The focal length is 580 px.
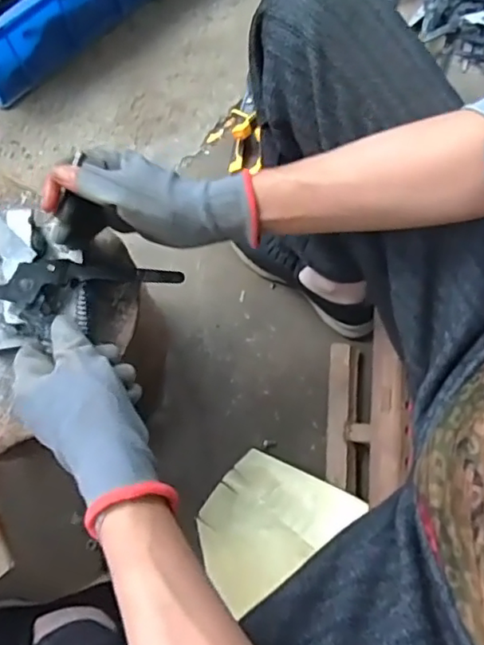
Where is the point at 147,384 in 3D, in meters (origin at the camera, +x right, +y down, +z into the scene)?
(-0.122, 0.074, 0.772)

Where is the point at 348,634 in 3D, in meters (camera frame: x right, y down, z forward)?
(0.064, 0.182, 0.388)

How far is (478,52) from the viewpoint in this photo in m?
0.856

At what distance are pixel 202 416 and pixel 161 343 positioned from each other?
10.8 centimetres

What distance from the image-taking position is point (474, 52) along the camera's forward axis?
2.813ft

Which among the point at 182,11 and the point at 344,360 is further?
the point at 182,11

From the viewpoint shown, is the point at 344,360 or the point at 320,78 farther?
the point at 344,360

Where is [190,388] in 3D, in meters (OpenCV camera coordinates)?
(-0.068, 0.080, 0.777)

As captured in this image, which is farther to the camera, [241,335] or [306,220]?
[241,335]

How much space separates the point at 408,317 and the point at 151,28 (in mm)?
693

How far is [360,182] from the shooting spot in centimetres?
37.6

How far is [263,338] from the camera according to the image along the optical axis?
783 mm

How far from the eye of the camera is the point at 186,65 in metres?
0.857

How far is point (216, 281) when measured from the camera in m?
0.791

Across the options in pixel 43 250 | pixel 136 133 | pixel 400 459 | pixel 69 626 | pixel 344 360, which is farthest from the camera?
pixel 136 133

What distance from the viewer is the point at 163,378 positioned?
0.777 meters

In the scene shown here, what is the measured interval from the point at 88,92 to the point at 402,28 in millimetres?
610

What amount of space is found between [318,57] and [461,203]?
0.464ft

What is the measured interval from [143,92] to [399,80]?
22.18 inches

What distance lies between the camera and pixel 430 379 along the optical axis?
1.507 feet

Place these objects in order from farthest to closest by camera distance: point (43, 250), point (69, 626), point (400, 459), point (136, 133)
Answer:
point (136, 133), point (69, 626), point (400, 459), point (43, 250)

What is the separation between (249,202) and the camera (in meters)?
0.393

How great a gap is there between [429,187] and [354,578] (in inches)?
10.30
